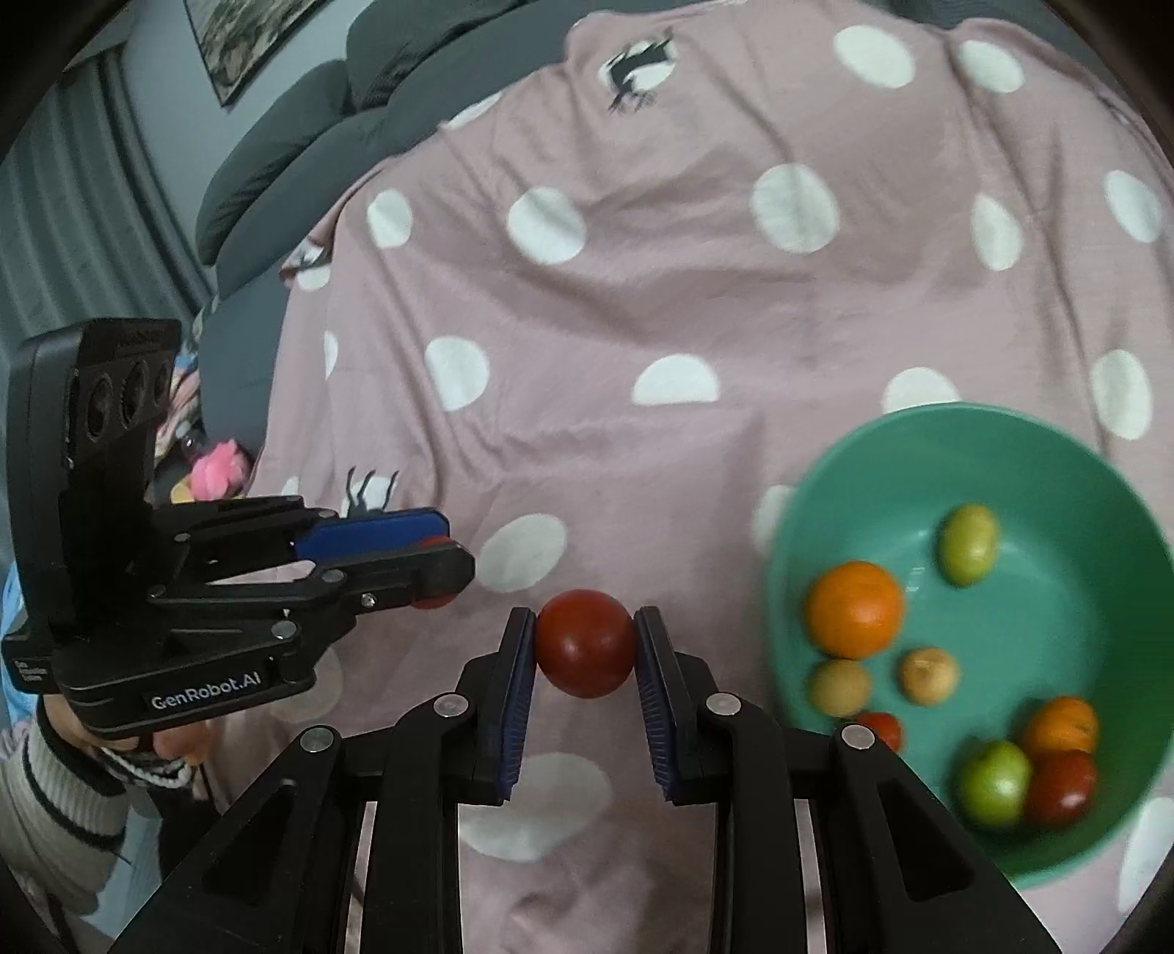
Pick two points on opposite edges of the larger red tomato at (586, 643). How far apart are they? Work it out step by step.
Real size ≈ 2.8 cm
Edge pixels: (586, 590), (586, 698)
Apparent size = 698 - 590 = 108 px
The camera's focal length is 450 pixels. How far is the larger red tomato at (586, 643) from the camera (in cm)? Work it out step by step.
Distance = focal length · real size / apparent size = 450 · 2.8 / 108 = 11.7 cm
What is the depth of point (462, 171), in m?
0.33
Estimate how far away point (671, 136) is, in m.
0.26
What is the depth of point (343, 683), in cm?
26.3
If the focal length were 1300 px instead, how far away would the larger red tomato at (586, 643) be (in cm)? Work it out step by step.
Distance = focal length · real size / apparent size = 1300 · 2.8 / 108 = 33.7 cm
